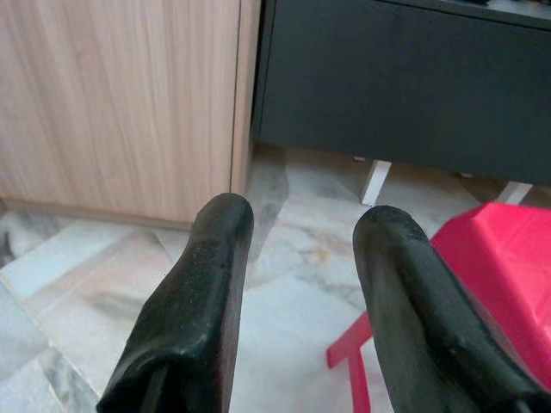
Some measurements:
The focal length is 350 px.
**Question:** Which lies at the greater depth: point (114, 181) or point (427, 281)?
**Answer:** Point (114, 181)

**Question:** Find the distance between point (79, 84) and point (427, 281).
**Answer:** 66.3 cm

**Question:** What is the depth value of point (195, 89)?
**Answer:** 57.7 cm

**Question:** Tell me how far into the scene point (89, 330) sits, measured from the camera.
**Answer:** 65.8 cm

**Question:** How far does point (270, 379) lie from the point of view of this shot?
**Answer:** 64.1 cm

